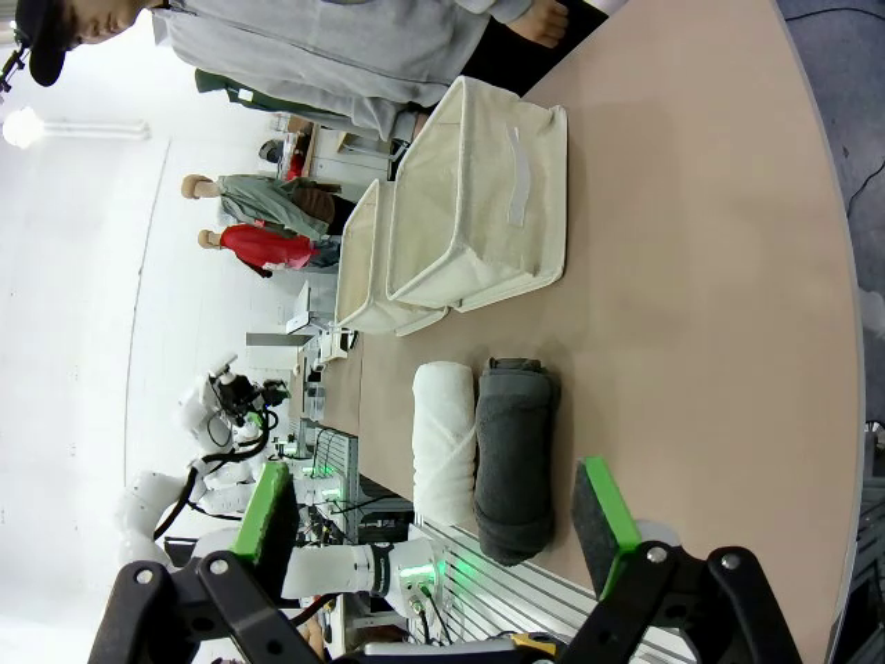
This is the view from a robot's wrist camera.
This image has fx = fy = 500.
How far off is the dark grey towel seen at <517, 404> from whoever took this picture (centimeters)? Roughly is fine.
49 centimeters

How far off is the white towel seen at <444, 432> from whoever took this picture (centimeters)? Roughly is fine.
64 centimeters

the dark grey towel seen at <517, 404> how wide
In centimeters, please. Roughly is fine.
7 centimeters

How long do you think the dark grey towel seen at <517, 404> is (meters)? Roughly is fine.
0.21 meters

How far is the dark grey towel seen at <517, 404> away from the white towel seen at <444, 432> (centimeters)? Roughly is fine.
18 centimeters

